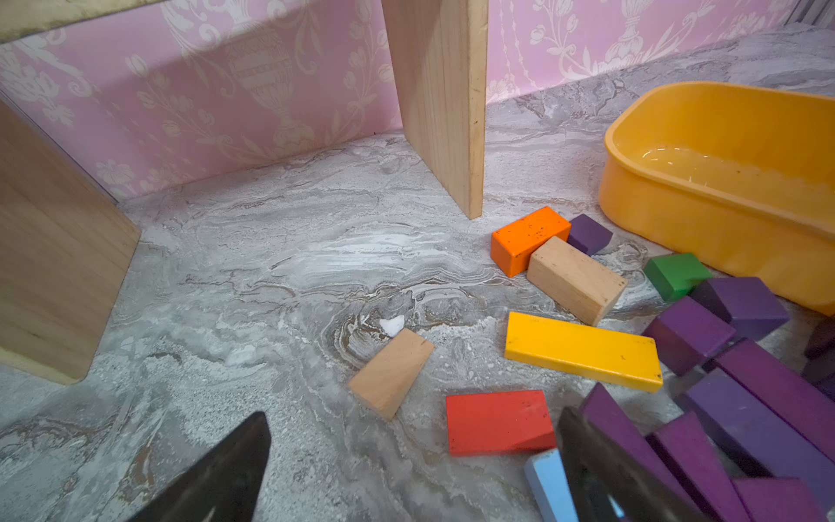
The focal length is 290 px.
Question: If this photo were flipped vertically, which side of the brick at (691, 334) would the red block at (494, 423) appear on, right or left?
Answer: left

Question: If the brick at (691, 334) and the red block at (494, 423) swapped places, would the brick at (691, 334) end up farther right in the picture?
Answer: no

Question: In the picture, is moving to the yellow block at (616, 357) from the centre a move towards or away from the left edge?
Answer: away from

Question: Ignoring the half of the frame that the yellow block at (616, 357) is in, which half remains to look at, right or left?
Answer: left

